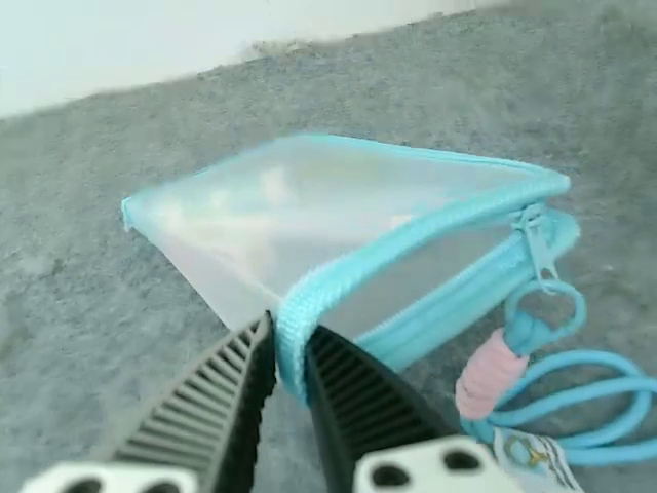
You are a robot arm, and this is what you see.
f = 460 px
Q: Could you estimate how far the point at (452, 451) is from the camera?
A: Measured from the camera, the point at (452, 451) is 7.5 cm away.
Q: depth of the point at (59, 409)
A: The distance between the lens and the point at (59, 409) is 22.1 cm.
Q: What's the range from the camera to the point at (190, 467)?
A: The point at (190, 467) lies at roughly 7.5 cm from the camera.
